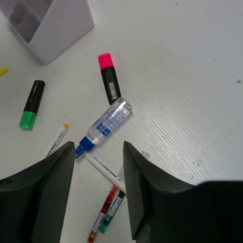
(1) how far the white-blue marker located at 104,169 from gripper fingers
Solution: about 183 millimetres
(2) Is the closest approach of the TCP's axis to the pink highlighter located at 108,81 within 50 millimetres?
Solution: no
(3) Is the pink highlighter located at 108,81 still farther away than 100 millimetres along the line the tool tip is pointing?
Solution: yes
